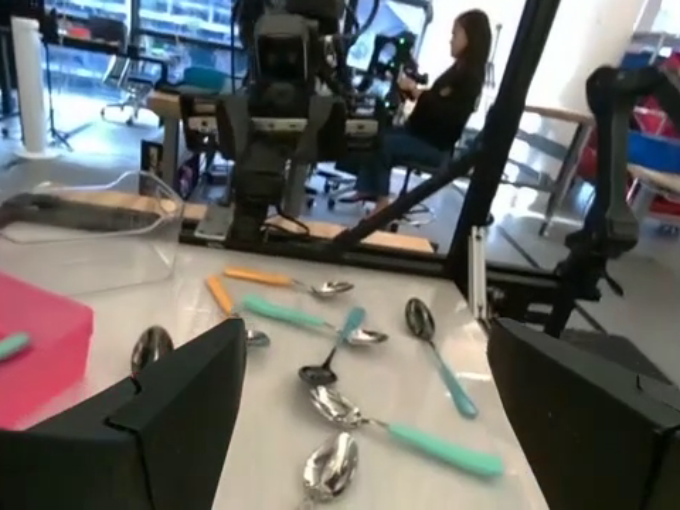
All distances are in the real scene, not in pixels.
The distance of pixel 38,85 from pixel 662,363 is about thirteen feet.
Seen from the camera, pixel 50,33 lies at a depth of ten feet.
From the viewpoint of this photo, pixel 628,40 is twelve feet away.
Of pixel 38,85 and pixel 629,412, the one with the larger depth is pixel 38,85.
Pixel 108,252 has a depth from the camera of two feet.
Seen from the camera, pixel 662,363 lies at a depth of eight feet.
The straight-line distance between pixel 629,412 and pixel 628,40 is fifteen feet.
